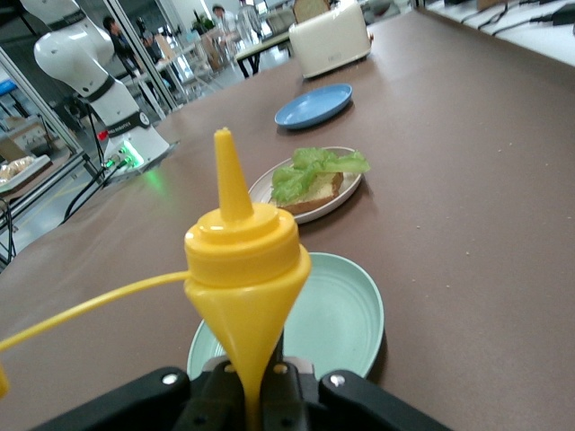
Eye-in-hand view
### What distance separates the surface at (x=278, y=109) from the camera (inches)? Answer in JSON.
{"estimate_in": 39.6}

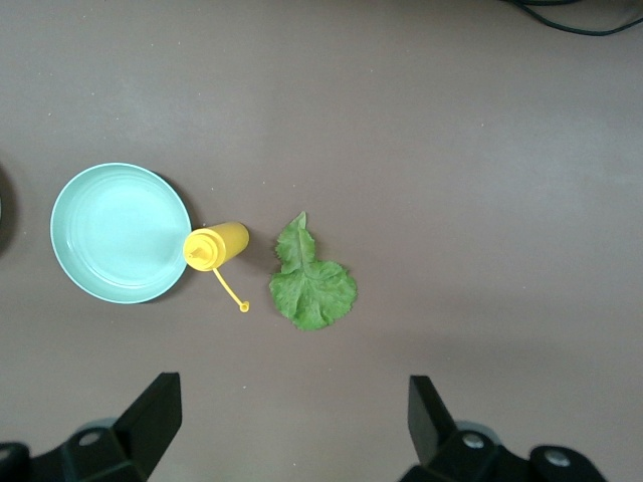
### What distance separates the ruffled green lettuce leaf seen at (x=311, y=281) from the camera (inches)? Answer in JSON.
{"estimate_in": 22.0}

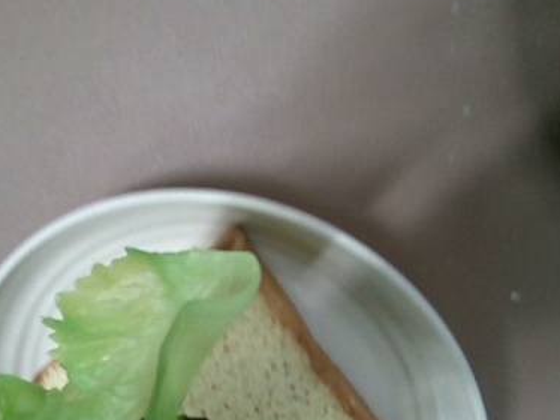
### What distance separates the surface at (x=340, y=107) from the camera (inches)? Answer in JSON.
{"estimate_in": 7.8}

